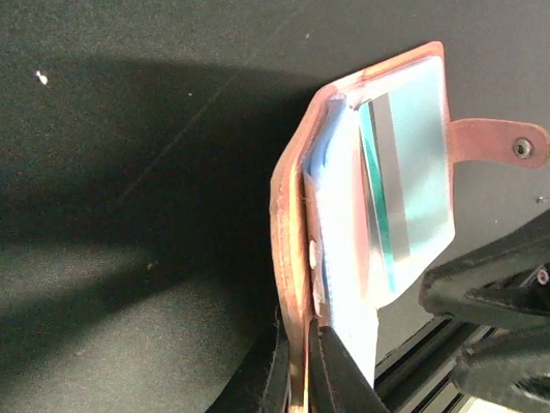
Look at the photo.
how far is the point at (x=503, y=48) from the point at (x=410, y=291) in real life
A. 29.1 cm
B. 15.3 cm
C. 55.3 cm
B
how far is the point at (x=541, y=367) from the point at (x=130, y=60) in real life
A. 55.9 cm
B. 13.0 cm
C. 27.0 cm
B
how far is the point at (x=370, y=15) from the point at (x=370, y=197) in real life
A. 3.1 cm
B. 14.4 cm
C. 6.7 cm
C
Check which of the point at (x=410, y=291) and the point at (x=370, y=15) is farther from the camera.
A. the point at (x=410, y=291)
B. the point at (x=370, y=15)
A
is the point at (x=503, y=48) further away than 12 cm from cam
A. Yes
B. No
A
